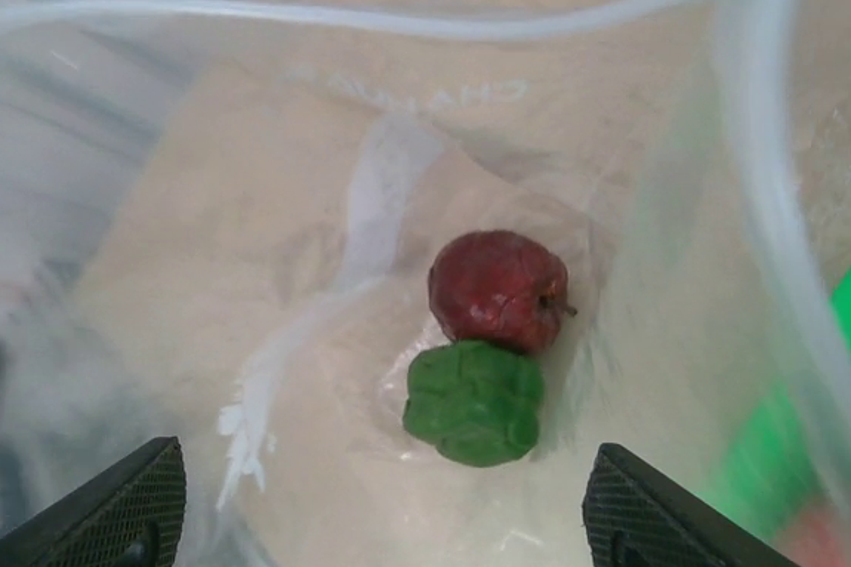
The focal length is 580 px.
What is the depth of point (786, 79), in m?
0.316
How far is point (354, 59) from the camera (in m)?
0.475
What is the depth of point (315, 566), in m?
0.400
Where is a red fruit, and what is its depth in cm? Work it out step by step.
Pixel: (498, 286)
Endpoints: (428, 275), (566, 301)
Span in pixels = √((566 - 428)² + (301 - 275)²) = 140 px
True span ≈ 7.8 cm
Depth = focal length · true span / span in pixels = 580 · 7.8 / 140 = 32.3 cm
